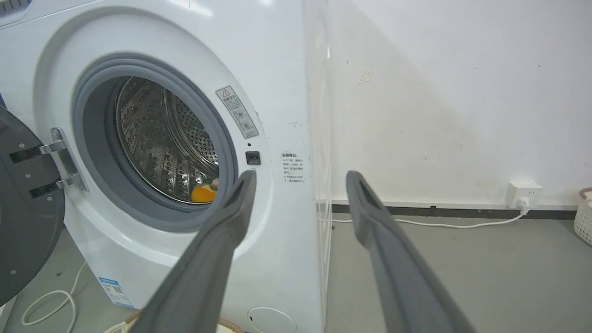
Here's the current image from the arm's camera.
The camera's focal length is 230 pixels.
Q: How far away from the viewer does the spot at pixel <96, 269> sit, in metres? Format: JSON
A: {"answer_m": 0.575}
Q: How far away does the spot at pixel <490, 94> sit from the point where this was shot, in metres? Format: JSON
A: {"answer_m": 0.687}
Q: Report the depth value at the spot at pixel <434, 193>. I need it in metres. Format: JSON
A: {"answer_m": 0.846}
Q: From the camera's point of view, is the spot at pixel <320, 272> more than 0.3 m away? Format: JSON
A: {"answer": true}
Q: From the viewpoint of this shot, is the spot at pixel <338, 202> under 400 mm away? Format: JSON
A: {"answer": false}
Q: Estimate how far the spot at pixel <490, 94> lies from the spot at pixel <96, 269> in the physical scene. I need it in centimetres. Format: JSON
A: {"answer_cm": 124.6}
